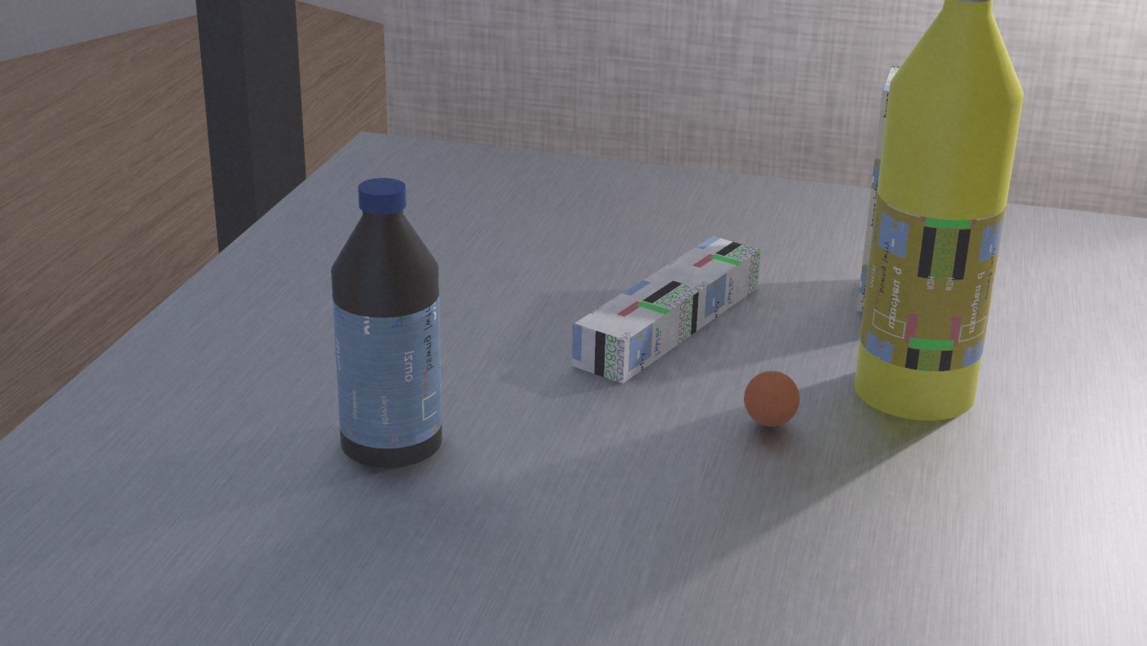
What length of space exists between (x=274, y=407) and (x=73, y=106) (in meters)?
3.305

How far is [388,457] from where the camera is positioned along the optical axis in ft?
3.320

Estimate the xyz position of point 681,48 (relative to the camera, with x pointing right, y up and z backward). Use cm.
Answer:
(11.3, 28.7, -159.0)

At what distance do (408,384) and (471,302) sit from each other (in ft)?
0.850

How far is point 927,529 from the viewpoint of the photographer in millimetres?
963

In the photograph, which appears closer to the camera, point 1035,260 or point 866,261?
point 866,261

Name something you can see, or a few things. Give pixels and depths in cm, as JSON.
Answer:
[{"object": "bottle", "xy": [387, 334], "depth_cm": 97.1}, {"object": "ball", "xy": [772, 398], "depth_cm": 105.1}]

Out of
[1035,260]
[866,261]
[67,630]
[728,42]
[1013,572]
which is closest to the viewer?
[67,630]

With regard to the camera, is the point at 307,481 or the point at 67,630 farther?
the point at 307,481

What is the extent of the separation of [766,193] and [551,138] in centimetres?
29.8

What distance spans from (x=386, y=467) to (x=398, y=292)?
0.130m

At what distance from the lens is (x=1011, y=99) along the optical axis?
3.259 ft

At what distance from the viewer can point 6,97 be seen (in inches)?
164.34

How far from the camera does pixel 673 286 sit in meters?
1.193

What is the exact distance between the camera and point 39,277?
3.150 m

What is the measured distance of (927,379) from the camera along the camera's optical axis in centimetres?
107.2

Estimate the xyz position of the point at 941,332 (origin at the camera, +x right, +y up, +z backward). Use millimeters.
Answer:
(256, -7, -1055)

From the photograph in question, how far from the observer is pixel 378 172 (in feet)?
4.929
